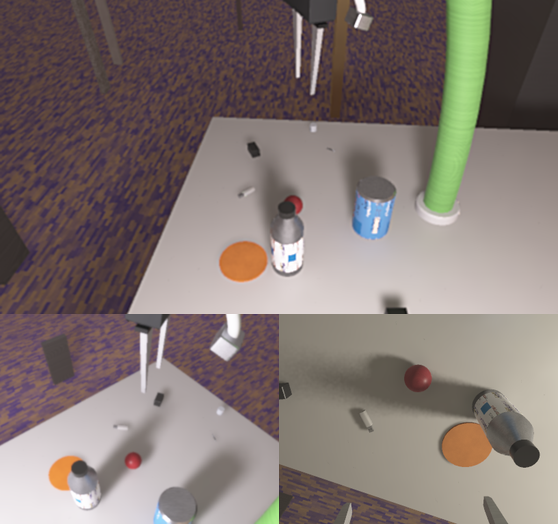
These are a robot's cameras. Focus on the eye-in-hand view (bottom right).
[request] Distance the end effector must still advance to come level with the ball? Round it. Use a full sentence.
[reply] The along-axis distance from the fingertips to the ball works out to 10 in.
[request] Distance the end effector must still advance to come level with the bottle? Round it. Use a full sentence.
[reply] The along-axis distance from the fingertips to the bottle works out to 7 in.
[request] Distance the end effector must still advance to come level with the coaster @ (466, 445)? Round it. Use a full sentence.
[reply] The along-axis distance from the fingertips to the coaster @ (466, 445) works out to 12 in.
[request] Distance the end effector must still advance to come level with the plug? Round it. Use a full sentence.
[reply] The along-axis distance from the fingertips to the plug works out to 11 in.
